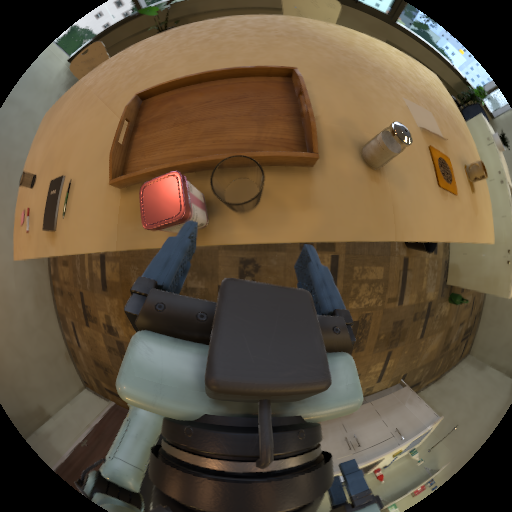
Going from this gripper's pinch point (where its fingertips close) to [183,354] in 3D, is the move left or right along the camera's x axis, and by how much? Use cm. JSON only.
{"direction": "left", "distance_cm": 1.8}

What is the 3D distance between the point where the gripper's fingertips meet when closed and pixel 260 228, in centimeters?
18.1

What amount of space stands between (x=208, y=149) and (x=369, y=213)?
37.0 centimetres

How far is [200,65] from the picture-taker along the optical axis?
0.308 meters

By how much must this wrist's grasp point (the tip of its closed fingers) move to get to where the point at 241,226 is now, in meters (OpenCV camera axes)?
(-0.022, -0.047, 0.175)

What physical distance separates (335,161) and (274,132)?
0.145 metres

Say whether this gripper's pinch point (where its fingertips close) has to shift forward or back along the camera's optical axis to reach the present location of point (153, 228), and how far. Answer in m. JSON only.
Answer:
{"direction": "forward", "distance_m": 0.063}

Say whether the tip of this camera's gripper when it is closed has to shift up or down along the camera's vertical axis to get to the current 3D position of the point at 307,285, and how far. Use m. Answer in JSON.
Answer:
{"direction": "down", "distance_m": 0.032}

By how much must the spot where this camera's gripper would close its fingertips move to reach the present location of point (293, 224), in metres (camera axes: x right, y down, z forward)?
(0.077, -0.051, 0.173)

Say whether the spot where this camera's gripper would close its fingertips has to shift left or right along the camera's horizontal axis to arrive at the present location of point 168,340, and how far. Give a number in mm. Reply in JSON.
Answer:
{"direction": "left", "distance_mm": 25}

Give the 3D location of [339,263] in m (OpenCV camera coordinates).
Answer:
(0.664, 0.060, 1.308)

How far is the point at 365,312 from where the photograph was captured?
1326mm

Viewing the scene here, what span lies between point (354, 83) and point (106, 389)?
384.0 centimetres

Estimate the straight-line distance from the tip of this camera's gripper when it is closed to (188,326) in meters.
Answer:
0.106

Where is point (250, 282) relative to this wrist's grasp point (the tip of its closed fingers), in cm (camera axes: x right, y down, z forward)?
(0.4, 1.8, -10.2)

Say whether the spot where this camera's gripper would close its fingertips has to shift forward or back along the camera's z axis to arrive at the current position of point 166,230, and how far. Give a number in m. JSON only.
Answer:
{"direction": "forward", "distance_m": 0.107}

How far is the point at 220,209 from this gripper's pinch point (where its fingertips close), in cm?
20.2

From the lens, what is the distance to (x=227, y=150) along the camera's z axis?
12.47 inches

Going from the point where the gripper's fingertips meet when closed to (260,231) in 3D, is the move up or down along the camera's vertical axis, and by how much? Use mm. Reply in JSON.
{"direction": "up", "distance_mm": 37}

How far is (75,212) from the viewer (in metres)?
0.339
